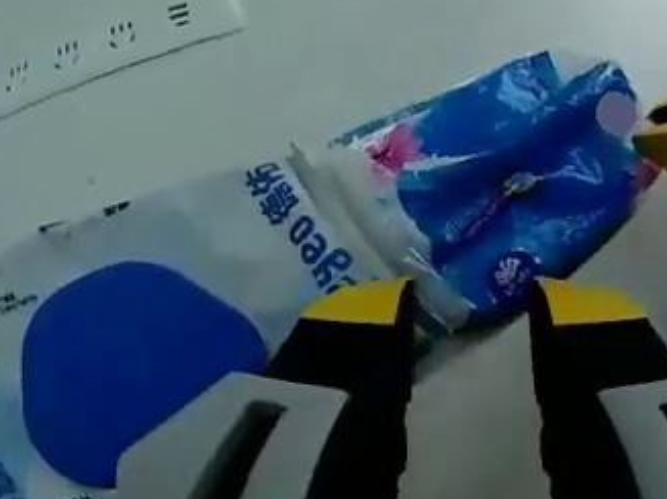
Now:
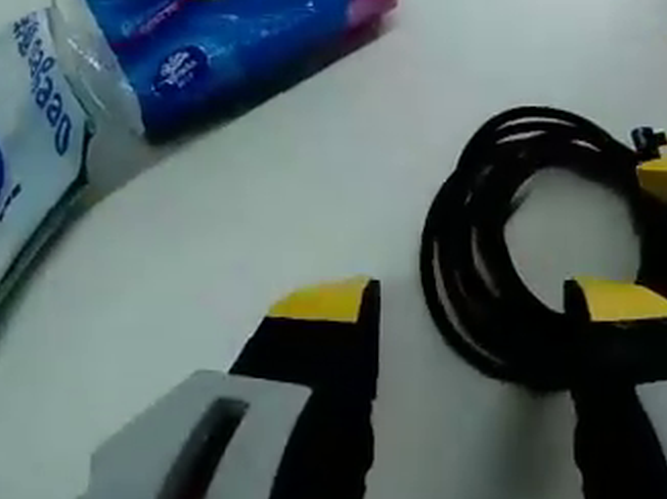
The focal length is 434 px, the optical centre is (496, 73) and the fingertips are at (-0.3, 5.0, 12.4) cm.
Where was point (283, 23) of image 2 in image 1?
[587, 218]
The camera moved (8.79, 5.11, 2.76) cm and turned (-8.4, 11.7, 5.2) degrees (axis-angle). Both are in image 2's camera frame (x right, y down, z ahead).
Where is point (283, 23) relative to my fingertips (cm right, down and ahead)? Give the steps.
Same point in image 1: (587, 218)
Lens distortion: too large to triangulate
Estimated depth ≈ 15.2 cm
Right of the camera ≈ -8.2 cm
Down from the camera ≈ -1.9 cm
From the fingertips = (right, down, depth) - fingertips = (-8.2, -1.9, 15.2) - (-0.3, 5.0, 12.4) = (-7.9, -6.9, 2.8) cm
Between the fingers? no
